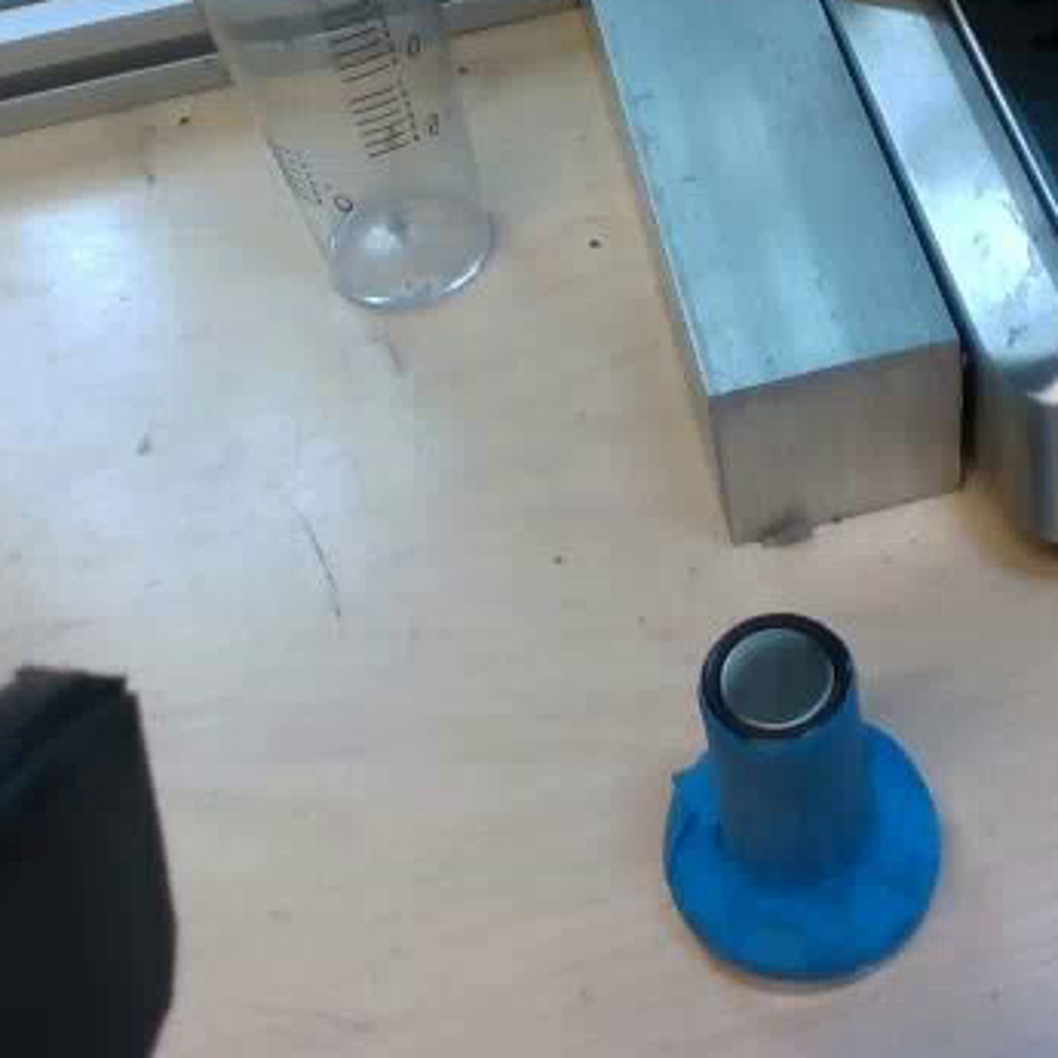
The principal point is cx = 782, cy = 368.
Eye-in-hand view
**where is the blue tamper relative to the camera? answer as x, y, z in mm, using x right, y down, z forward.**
(3, 80, 314)

